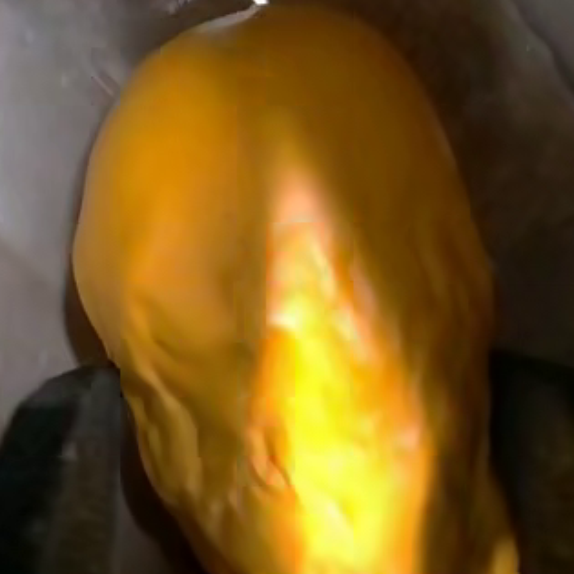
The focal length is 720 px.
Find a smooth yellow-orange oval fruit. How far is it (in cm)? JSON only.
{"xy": [283, 277], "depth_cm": 7.2}
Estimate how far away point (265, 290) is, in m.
0.072
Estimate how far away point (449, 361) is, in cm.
7.8
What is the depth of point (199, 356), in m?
0.077
